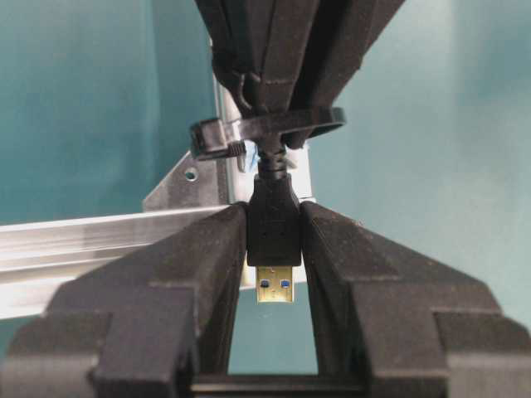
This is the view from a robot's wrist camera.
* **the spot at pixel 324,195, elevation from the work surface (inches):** 0
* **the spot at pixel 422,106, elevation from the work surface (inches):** 0
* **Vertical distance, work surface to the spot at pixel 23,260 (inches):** 1
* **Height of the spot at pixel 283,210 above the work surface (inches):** 3
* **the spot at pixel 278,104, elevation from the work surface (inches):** 4
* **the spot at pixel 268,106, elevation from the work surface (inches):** 4
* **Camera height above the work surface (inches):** 8
